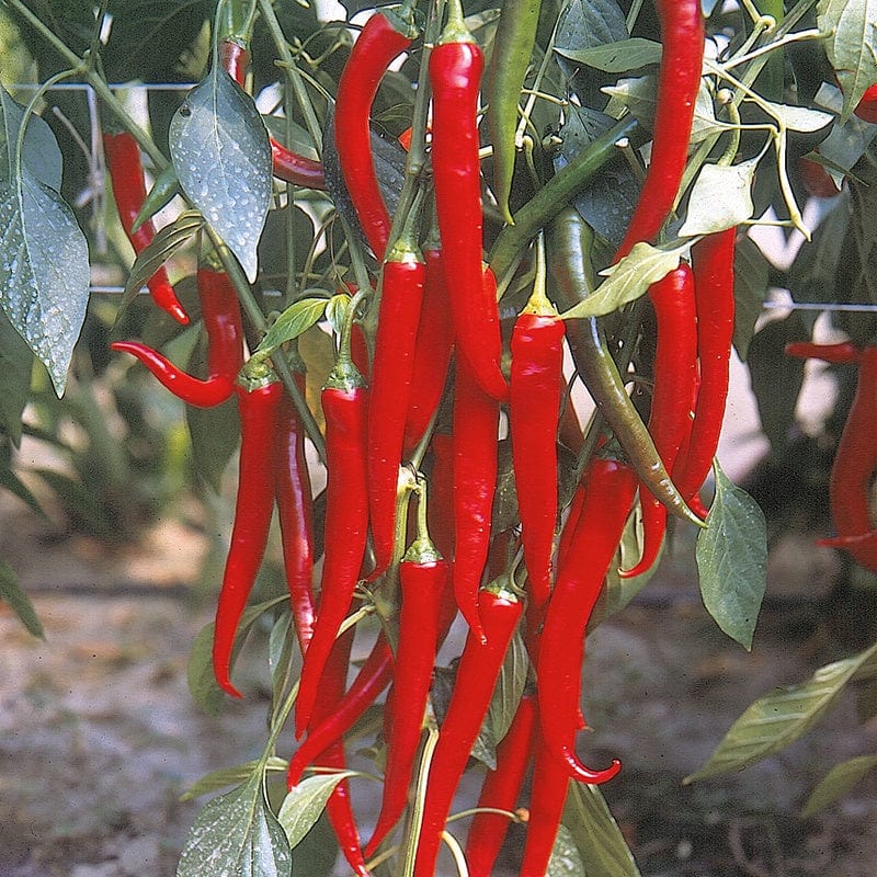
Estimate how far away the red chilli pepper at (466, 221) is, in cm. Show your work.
Edges: (453, 40), (478, 386)
Physical span ≈ 12.2 cm
Span in the image = √((478 - 453)² + (386 - 40)²) = 347 px
Focal length ≈ 3290 px
Depth = focal length × physical span / span in the image = 3290 × 12.2 / 347 = 115.7 cm
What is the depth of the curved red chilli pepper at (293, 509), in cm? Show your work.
Edges: (284, 398), (307, 647)
Physical span ≈ 9.6 cm
Span in the image = √((307 - 284)² + (647 - 398)²) = 250 px
Depth = focal length × physical span / span in the image = 3290 × 9.6 / 250 = 126.3 cm
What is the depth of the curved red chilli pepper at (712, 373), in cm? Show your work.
Edges: (717, 234), (694, 512)
Physical span ≈ 10.0 cm
Span in the image = √((717 - 694)² + (512 - 234)²) = 279 px
Depth = focal length × physical span / span in the image = 3290 × 10.0 / 279 = 117.9 cm
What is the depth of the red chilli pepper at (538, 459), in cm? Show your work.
Edges: (546, 315), (535, 604)
Physical span ≈ 10.3 cm
Span in the image = √((546 - 535)² + (604 - 315)²) = 289 px
Depth = focal length × physical span / span in the image = 3290 × 10.3 / 289 = 117.3 cm
